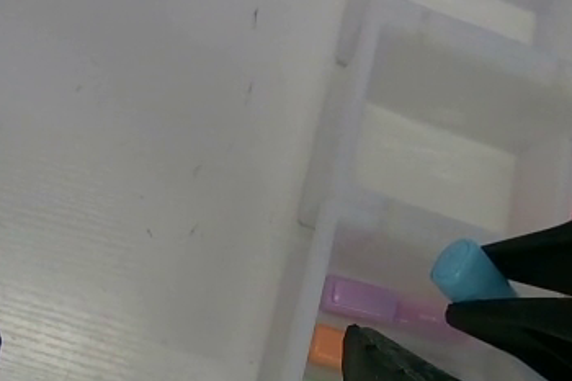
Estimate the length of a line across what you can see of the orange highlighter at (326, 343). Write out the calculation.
Physical size: about 2.4 cm
Edge pixels: (324, 367), (328, 326)
Apparent size = sqrt((328 - 324)^2 + (367 - 326)^2) = 41 px
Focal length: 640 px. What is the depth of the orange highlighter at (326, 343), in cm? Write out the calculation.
Depth = focal length * physical size / apparent size = 640 * 2.4 / 41 = 37.5 cm
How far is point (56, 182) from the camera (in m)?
0.387
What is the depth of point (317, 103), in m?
0.429
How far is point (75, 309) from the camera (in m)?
0.373
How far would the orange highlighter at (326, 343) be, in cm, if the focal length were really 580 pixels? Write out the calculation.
Depth = focal length * physical size / apparent size = 580 * 2.4 / 41 = 34.0 cm
